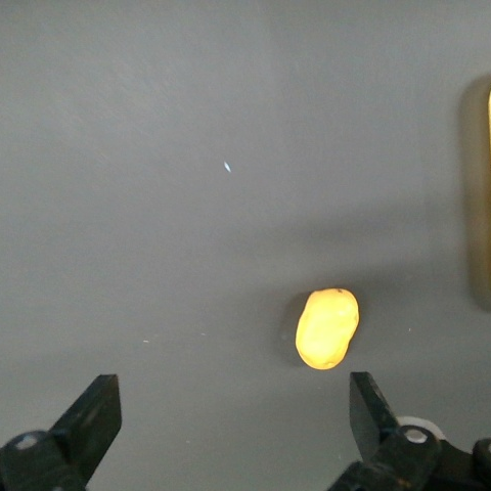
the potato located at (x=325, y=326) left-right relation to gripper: Right.
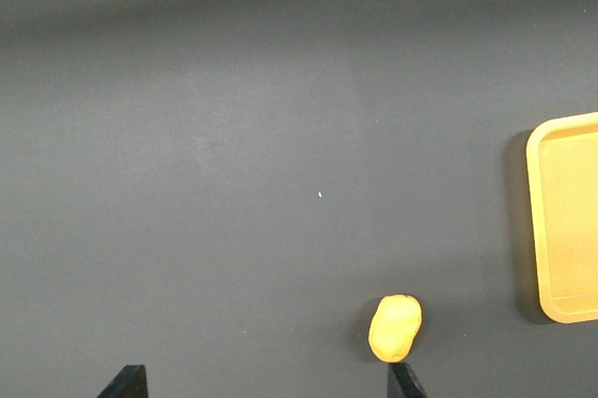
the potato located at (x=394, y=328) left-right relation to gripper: Right.
